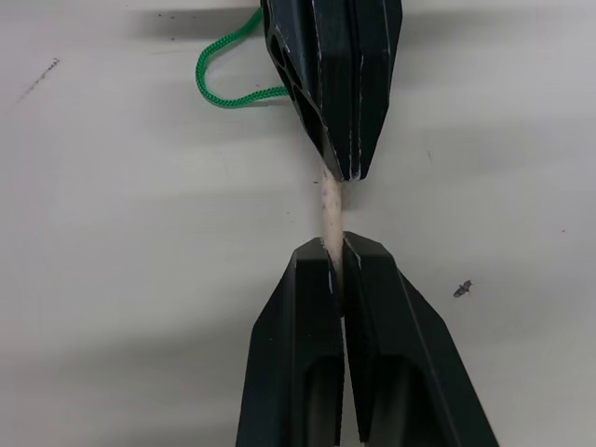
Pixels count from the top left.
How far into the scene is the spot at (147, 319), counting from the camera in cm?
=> About 9.8 cm
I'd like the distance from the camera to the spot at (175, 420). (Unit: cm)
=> About 8.8 cm
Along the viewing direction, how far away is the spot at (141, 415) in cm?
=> About 8.9 cm
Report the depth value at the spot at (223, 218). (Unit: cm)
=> About 11.0 cm
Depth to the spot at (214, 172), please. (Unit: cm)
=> About 11.5 cm
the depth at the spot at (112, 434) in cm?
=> About 8.7 cm
